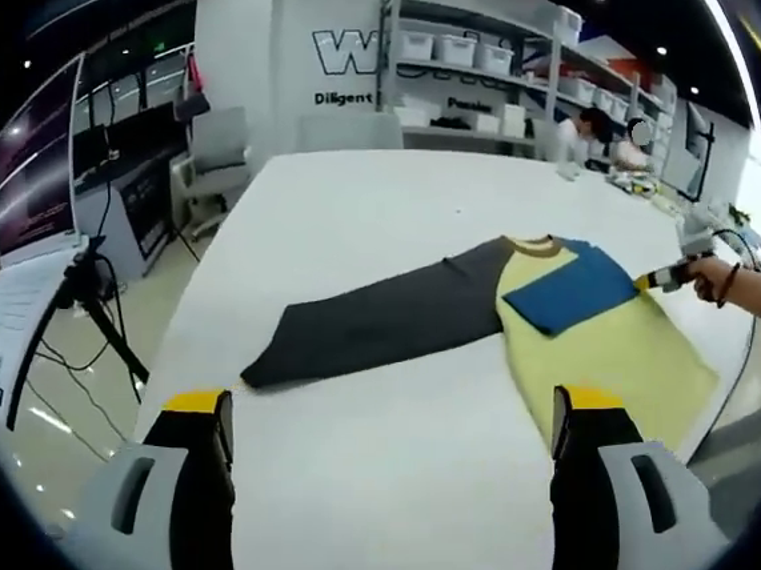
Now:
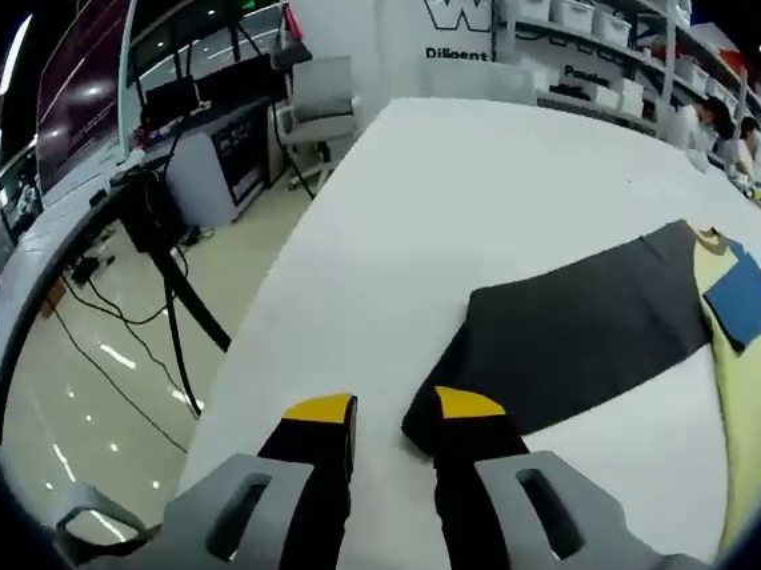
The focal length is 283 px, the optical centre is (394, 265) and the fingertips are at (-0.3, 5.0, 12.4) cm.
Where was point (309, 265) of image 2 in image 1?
[203, 307]
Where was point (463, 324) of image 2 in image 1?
[277, 329]
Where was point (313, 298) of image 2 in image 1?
[206, 327]
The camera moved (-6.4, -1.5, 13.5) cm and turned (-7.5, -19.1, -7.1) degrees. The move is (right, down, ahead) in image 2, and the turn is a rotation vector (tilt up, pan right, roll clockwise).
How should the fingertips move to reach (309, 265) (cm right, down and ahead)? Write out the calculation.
In image 1: (203, 307)
Lens distortion: too large to triangulate
Depth by eye ~ 23.6 cm
Right of the camera = (x - centre x) * depth / focal length = (309 - 394) * 23.6 / 283 = -7.1 cm
Down from the camera = (y - centre y) * depth / focal length = (265 - 265) * 23.6 / 283 = 0.0 cm
From the fingertips = (right, down, depth) - fingertips = (-7.1, 0.0, 23.6) - (-0.3, 5.0, 12.4) = (-6.8, -5.0, 11.2) cm
Between the fingers? no
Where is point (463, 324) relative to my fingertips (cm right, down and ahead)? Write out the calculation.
In image 1: (277, 329)
Lens distortion: too large to triangulate
Depth by eye ~ 17.7 cm
Right of the camera ~ 4.5 cm
Down from the camera ~ 3.8 cm
From the fingertips = (right, down, depth) - fingertips = (4.5, 3.8, 17.7) - (-0.3, 5.0, 12.4) = (4.8, -1.2, 5.3) cm
Between the fingers? no
